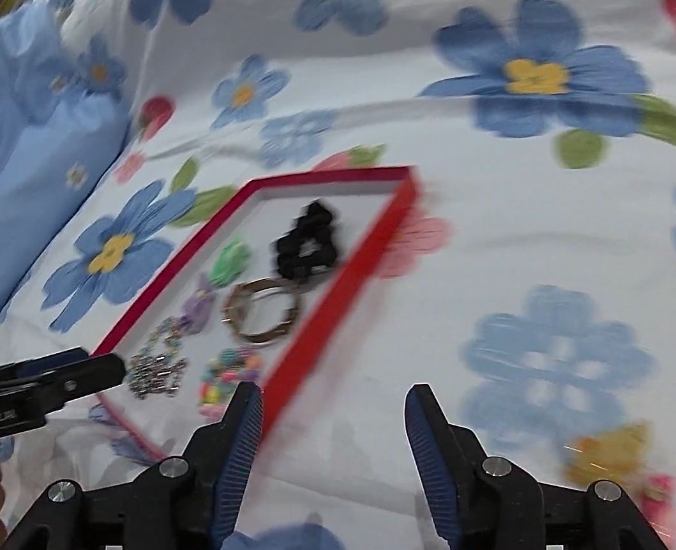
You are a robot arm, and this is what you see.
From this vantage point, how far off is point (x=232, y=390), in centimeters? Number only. 24.9
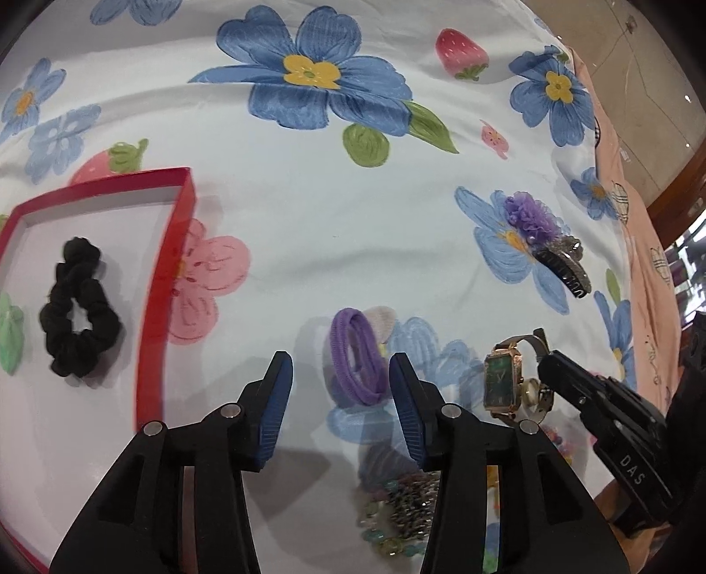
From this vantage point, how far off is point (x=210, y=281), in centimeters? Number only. 14.0
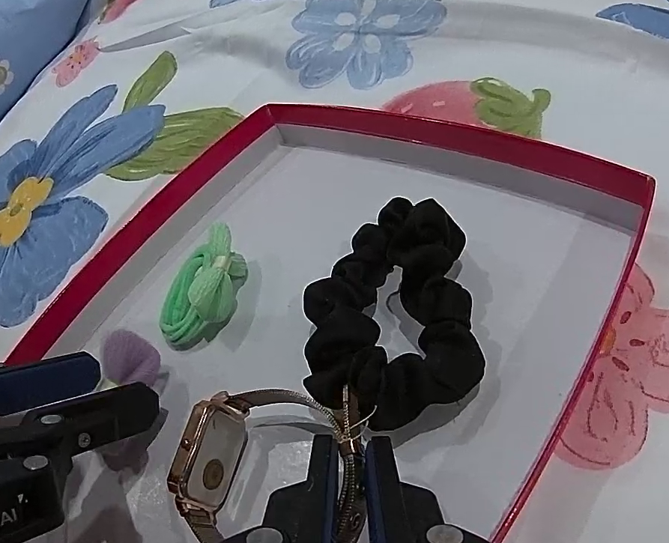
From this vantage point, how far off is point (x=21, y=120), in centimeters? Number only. 42.8
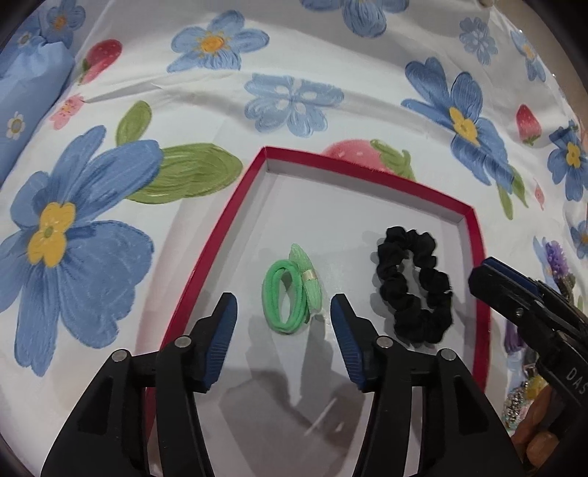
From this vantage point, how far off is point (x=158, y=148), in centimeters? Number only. 18.8
